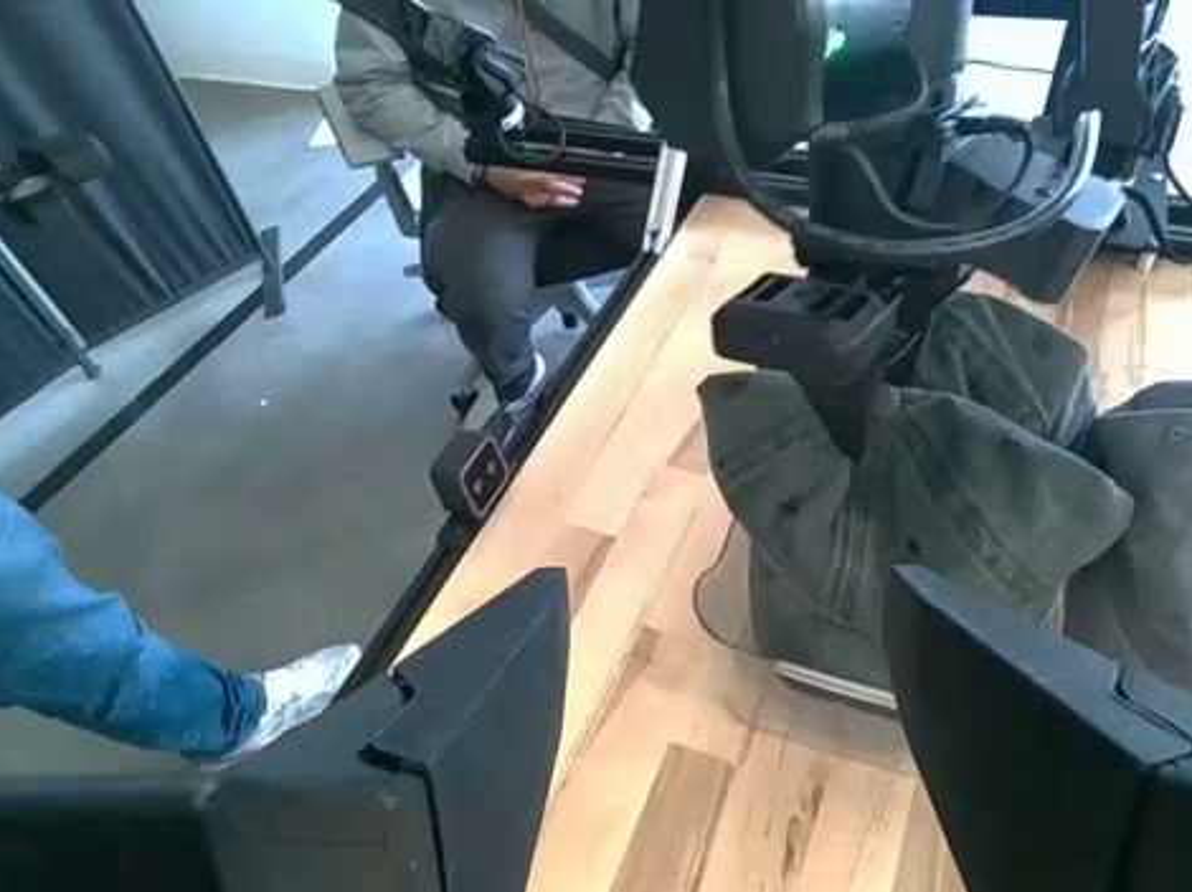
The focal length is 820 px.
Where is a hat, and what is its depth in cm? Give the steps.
Pixel: (965, 497)
Edges: (753, 546), (1059, 445)
Size in pixels = √((1059 - 753)² + (546 - 445)²) = 322 px
Physical size ≈ 13.9 cm
Distance = focal length × physical size / size in pixels = 820 × 13.9 / 322 = 35.4 cm
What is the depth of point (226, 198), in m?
2.26
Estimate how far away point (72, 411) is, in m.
2.07
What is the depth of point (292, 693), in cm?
135.2
